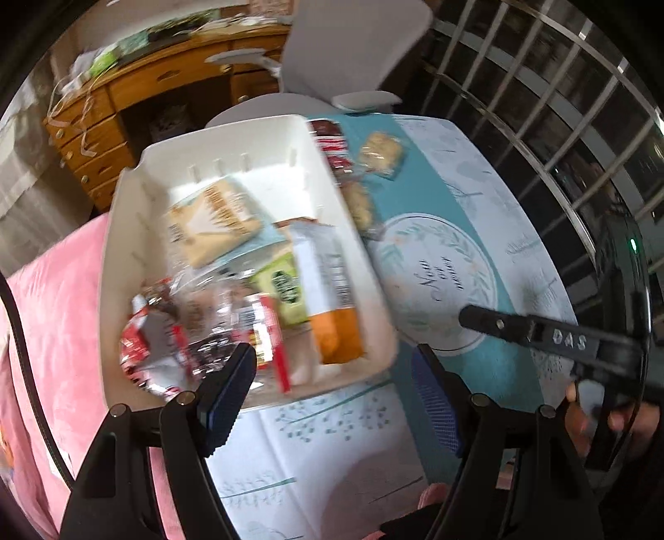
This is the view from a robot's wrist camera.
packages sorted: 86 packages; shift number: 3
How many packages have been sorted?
86 packages have been sorted.
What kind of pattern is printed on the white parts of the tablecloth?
leafy sprigs
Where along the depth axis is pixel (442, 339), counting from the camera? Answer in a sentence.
From the look of it, pixel (442, 339) is 0.283 m from the camera.
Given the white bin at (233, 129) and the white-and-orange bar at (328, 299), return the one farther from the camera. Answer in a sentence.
Of the white bin at (233, 129) and the white-and-orange bar at (328, 299), the one with the larger depth is the white bin.
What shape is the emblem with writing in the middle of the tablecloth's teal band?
The emblem is round.
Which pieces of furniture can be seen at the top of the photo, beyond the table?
a wooden desk and a grey chair
